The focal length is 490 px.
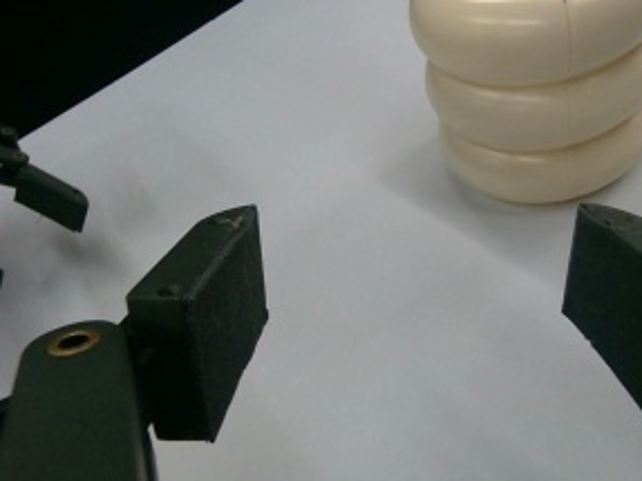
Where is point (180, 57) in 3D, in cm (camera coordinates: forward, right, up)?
(49.3, -13.4, 17.8)

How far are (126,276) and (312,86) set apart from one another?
0.189 metres

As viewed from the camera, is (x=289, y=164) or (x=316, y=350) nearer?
(x=316, y=350)

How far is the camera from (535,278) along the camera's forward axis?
199mm

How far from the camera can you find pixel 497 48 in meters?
0.166

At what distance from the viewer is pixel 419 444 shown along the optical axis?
173 mm

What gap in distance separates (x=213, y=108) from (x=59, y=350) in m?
0.352

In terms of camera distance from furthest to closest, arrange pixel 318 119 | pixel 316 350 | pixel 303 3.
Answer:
1. pixel 303 3
2. pixel 318 119
3. pixel 316 350

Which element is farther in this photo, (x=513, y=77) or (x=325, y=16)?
(x=325, y=16)

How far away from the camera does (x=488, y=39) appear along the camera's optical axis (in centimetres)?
16.6

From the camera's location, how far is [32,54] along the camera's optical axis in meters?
0.862

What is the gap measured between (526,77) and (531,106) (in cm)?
1.4

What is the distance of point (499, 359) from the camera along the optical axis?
0.598 feet

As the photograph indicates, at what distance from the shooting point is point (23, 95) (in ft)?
2.863

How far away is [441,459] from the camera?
0.547ft

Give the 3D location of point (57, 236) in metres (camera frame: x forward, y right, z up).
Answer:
(0.354, -0.177, 0.003)

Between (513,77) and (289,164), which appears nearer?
(513,77)

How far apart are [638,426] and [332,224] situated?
16.9cm

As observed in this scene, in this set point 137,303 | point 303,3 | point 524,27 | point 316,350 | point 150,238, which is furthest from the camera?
point 303,3

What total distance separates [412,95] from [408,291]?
6.23 inches

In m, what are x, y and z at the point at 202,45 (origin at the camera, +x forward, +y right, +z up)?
(0.493, -0.113, 0.190)

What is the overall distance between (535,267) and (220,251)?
0.527 feet

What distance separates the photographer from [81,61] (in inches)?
35.74
